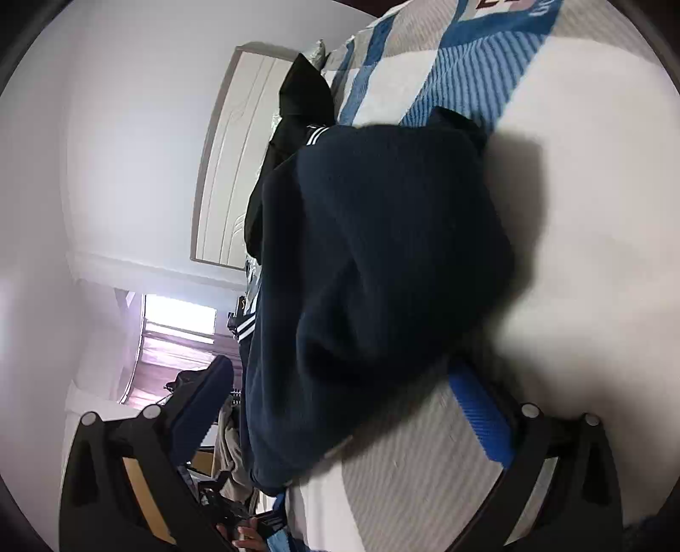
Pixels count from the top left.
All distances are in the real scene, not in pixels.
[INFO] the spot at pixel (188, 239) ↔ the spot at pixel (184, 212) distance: 0.27 meters
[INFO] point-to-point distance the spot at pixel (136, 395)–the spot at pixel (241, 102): 4.26 meters
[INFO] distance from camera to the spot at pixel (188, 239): 1.96 meters
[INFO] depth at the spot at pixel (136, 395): 2.89 meters
